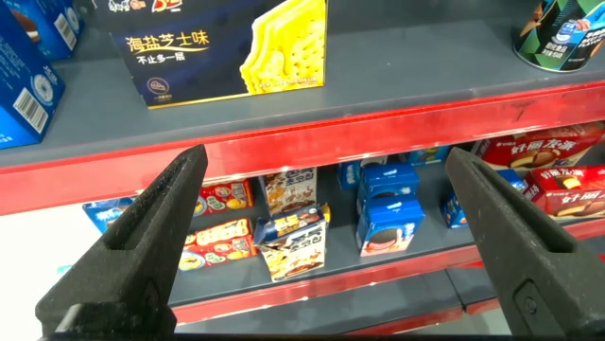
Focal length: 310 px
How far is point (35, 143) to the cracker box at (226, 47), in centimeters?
17.3 cm

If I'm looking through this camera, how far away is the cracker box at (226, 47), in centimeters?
24.4 cm

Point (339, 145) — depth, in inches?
10.9 in

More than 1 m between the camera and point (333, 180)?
no

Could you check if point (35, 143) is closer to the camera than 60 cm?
yes

